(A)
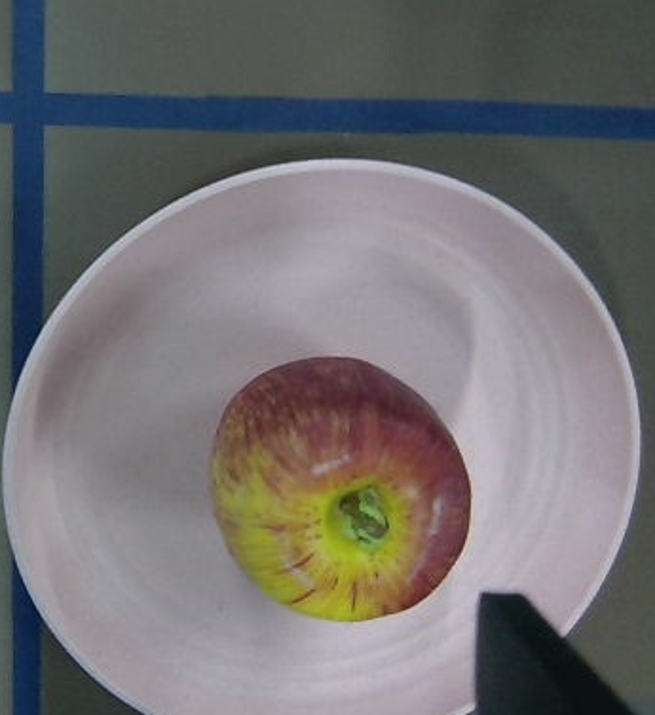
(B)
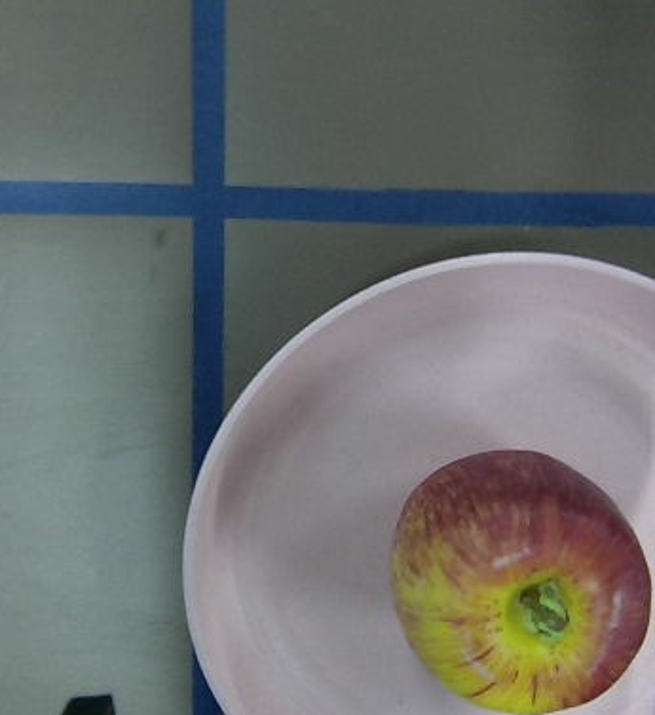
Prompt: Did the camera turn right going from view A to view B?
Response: No.

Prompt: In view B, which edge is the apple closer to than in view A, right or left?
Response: Right.

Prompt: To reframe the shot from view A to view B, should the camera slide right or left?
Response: Left.

